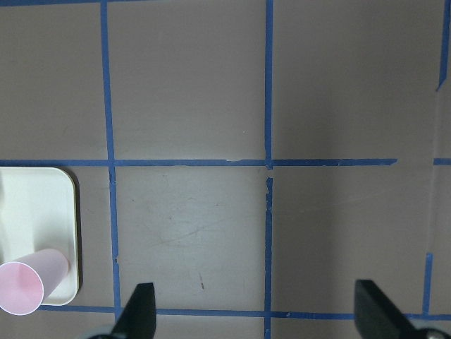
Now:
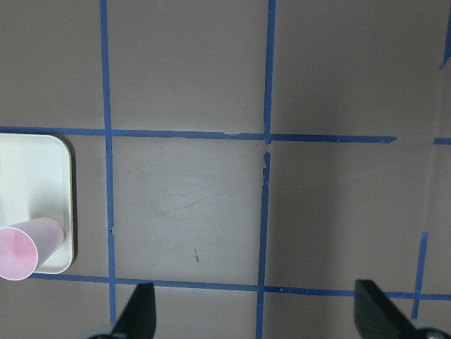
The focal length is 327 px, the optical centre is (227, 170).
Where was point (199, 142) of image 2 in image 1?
[201, 169]
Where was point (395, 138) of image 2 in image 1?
[395, 160]
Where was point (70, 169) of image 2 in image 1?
[74, 200]
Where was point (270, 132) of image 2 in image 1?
[272, 158]
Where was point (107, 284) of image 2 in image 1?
[113, 314]
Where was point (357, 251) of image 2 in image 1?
[363, 273]
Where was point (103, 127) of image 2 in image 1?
[106, 158]
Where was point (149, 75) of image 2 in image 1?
[151, 106]
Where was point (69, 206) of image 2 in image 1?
[73, 237]
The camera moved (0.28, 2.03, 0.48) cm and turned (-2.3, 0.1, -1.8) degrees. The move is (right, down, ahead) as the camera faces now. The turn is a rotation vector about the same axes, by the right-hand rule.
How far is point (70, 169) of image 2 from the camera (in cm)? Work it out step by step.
Same point in image 1: (74, 200)
Lens distortion: small
Corrected for the turn = (74, 200) rotated by (2.3, -0.1, 1.8) degrees = (73, 182)
Parallax in y = 182 − 169 = 13 px
Pixels from centre = 182 − 170 = 12 px
Depth = (focal length × move down − pixels from centre × move ahead) / parallax = (327 × 2.03 − 12 × 0.48) / 13 = (663.81 − 5.76) / 13 = 658.05 / 13 = 50.6 cm
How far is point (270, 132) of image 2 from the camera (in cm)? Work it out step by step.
Same point in image 1: (272, 158)
Lens distortion: small
Corrected for the turn = (272, 158) rotated by (2.3, -0.1, 1.8) degrees = (272, 146)
Parallax in y = 146 − 132 = 14 px
Pixels from centre = 146 − 170 = -24 px
Depth = (focal length × move down − pixels from centre × move ahead) / parallax = (327 × 2.03 − (-24) × 0.48) / 14 = (663.81 − (-11.52)) / 14 = 675.33 / 14 = 48.2 cm
